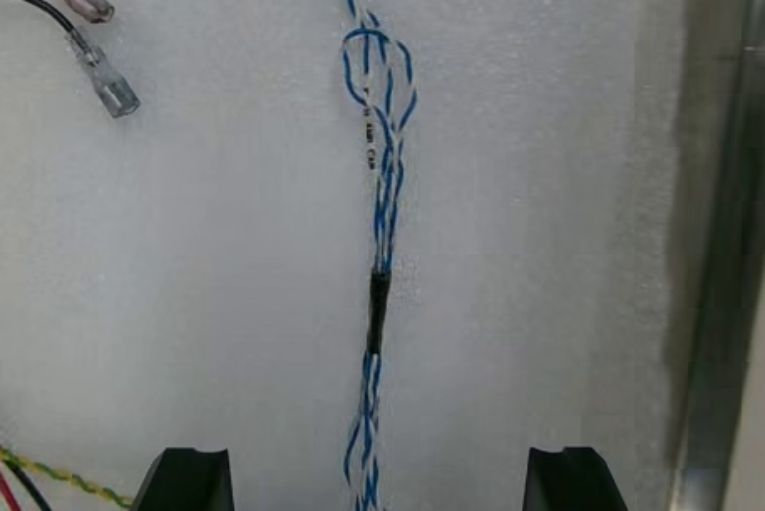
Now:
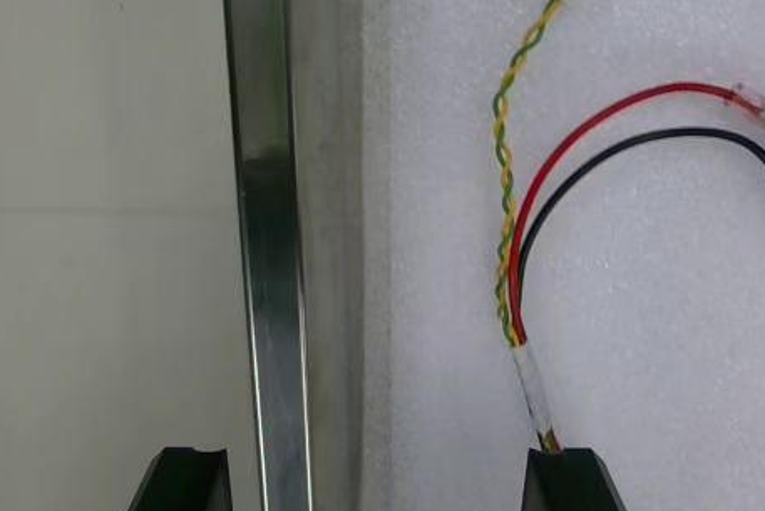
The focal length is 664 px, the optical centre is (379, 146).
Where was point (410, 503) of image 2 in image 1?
out of view
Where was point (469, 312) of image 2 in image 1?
out of view
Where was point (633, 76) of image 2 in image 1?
out of view
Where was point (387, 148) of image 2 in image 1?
out of view
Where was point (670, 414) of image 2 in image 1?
[9, 264]
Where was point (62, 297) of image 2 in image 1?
out of view
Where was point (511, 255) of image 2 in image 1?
out of view
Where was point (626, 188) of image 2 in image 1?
out of view
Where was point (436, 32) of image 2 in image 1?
out of view
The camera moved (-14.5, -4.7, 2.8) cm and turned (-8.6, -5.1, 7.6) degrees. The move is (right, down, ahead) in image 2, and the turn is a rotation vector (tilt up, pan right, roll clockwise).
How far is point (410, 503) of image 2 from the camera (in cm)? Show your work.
In image 1: out of view, so can't triangulate
Depth ≈ 16.8 cm
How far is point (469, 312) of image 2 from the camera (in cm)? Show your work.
In image 1: out of view, so can't triangulate
Depth ≈ 15.2 cm
